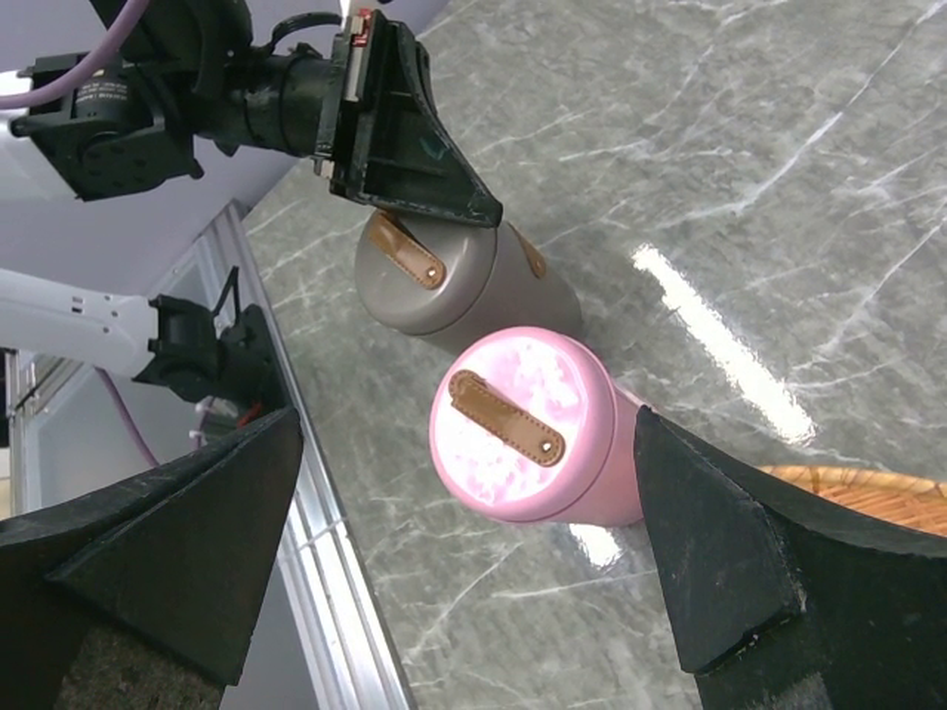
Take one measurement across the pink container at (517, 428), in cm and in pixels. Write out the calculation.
Physical size: about 10.2 cm
Edges: (535, 329), (535, 521)
Size in the image = 521 - 329 = 192 px
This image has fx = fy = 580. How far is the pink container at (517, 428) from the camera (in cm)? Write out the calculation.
Distance from the camera = focal length * physical size / size in the image = 580 * 10.2 / 192 = 30.8 cm
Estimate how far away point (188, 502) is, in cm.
9.5
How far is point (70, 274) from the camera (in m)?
0.793
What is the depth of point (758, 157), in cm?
45.1
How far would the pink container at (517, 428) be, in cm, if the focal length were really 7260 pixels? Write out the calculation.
Distance from the camera = focal length * physical size / size in the image = 7260 * 10.2 / 192 = 385.7 cm
